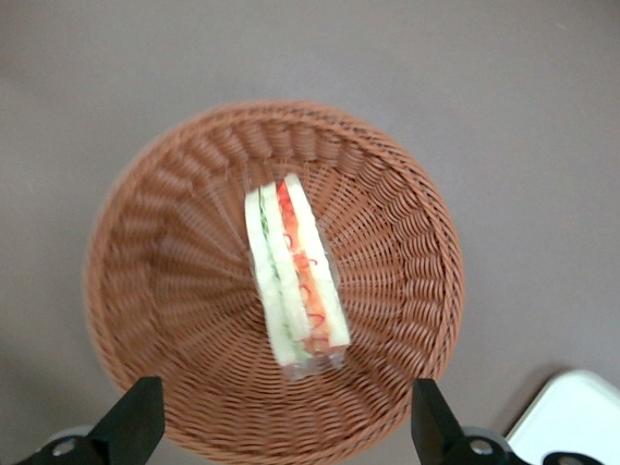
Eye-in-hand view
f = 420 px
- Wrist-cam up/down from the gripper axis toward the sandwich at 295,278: Up.
